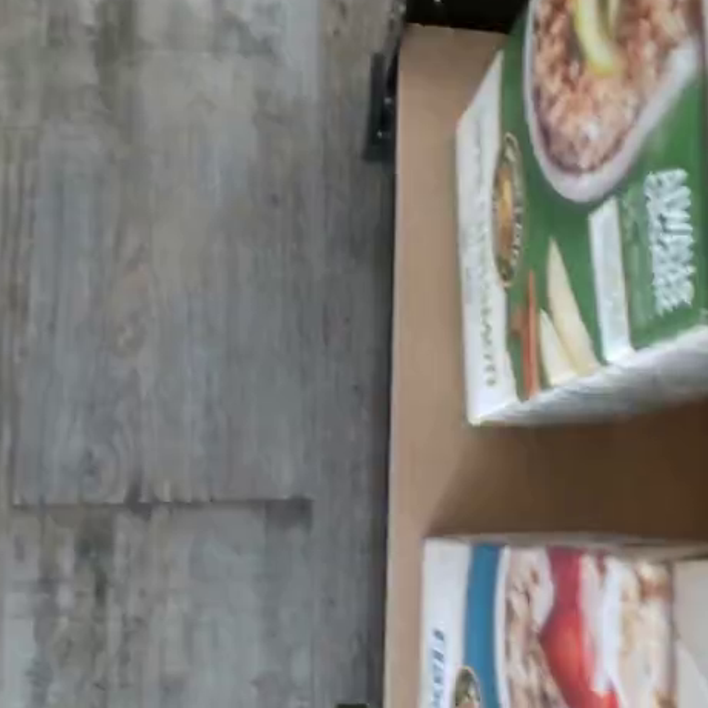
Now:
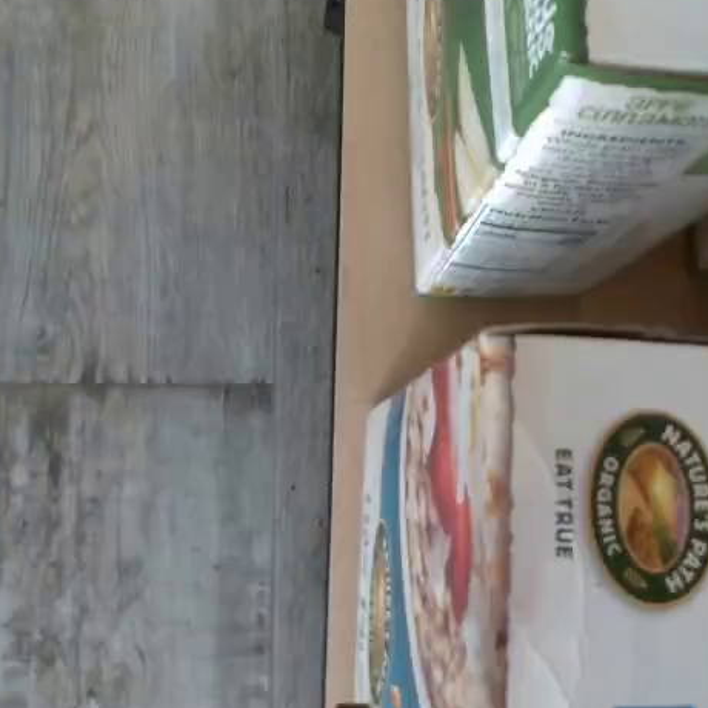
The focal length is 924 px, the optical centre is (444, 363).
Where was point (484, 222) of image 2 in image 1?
[569, 391]
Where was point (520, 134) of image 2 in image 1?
[637, 349]
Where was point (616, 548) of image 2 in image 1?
out of view
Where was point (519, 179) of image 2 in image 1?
[620, 372]
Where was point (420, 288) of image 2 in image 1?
[473, 421]
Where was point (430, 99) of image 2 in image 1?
[500, 263]
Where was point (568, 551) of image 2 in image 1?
out of view
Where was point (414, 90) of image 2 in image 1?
[470, 241]
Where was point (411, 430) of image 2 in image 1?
[513, 595]
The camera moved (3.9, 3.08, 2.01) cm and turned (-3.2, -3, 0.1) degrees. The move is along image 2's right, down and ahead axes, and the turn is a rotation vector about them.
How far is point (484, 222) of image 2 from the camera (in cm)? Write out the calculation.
In image 1: (569, 391)
Lens distortion: small
Without the rotation = (569, 391) rotated by (3.2, 3, -0.1) degrees = (619, 339)
Parallax in x = 619 − 484 = 135 px
Pixels from centre = 619 − 444 = 175 px
Depth = (focal length × move right − pixels from centre × move ahead) ÷ parallax = (924 × 3.9 − 175 × 2.01) ÷ 135 = (3603.6 − 351.75) ÷ 135 = 3251.85 ÷ 135 = 24.1 cm
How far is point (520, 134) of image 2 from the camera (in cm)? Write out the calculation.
In image 1: (637, 349)
Lens distortion: small
Without the rotation = (637, 349) rotated by (3.2, 3, -0.1) degrees = (689, 296)
Parallax in x = 689 − 520 = 169 px
Pixels from centre = 689 − 444 = 245 px
Depth = (focal length × move right − pixels from centre × move ahead) ÷ parallax = (924 × 3.9 − 245 × 2.01) ÷ 169 = (3603.6 − 492.45) ÷ 169 = 3111.15 ÷ 169 = 18.4 cm
